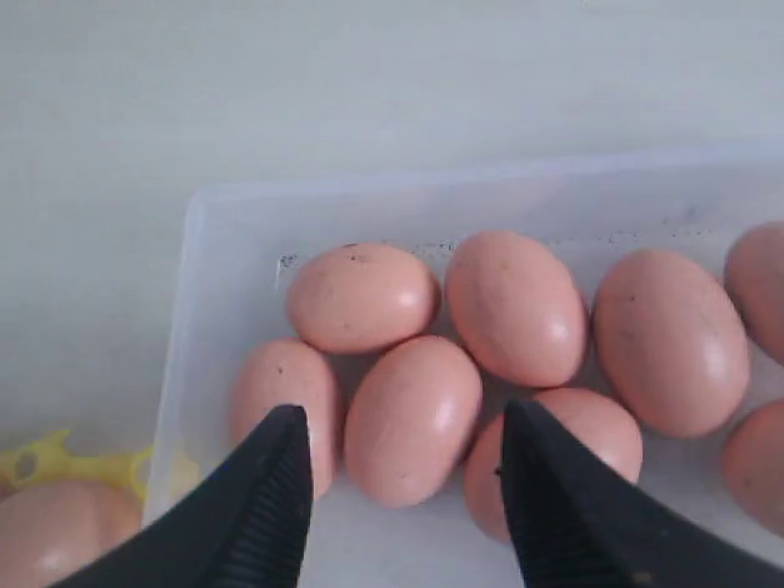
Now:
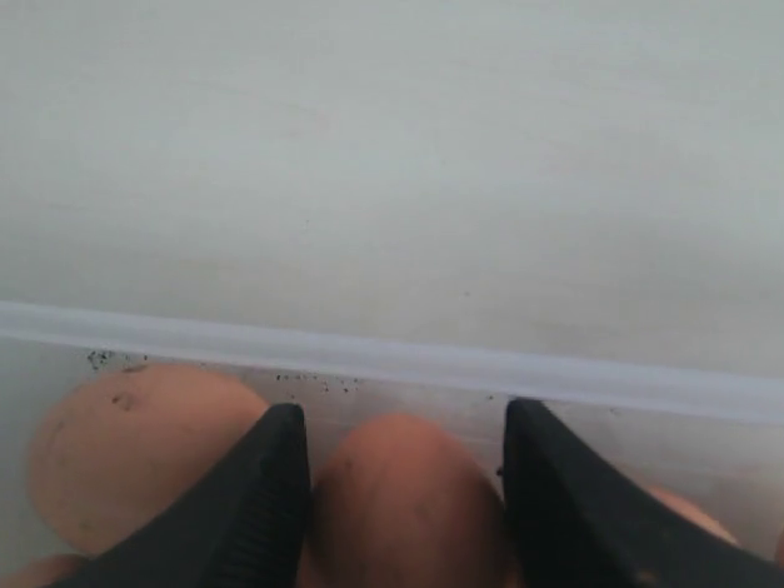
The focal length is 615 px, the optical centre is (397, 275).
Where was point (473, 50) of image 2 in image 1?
[511, 61]
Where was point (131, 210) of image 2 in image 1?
[310, 179]
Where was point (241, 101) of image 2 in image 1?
[372, 109]
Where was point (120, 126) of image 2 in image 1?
[299, 132]
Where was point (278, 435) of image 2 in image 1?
on the gripper
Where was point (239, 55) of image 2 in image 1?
[368, 83]
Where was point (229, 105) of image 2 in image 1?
[364, 112]
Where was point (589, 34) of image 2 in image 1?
[581, 43]
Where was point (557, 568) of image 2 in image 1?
on the gripper
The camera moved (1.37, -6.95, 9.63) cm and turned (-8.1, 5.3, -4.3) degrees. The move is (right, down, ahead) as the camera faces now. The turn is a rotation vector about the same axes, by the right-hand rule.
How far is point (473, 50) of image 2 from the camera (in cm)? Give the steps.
In image 1: (511, 61)
Lens distortion: small
Without the rotation = (511, 61) rotated by (8.1, -5.3, 4.3) degrees = (478, -30)
Parallax in y = -30 - 50 = -80 px
Pixels from centre = -30 - 275 = -305 px
Depth = (focal length * move down - pixels from centre * move ahead) / parallax = (615 * (-6.95) - (-305) * 9.63) / (-80) = (-4274.25 - (-2937.15)) / (-80) = -1337.1 / (-80) = 16.7 cm
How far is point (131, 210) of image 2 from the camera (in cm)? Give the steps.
In image 1: (310, 179)
Lens distortion: small
Without the rotation = (310, 179) rotated by (8.1, -5.3, 4.3) degrees = (258, 76)
Parallax in y = 76 - 210 = -134 px
Pixels from centre = 76 - 275 = -199 px
Depth = (focal length * move down - pixels from centre * move ahead) / parallax = (615 * (-6.95) - (-199) * 9.63) / (-134) = (-4274.25 - (-1916.37)) / (-134) = -2357.88 / (-134) = 17.6 cm
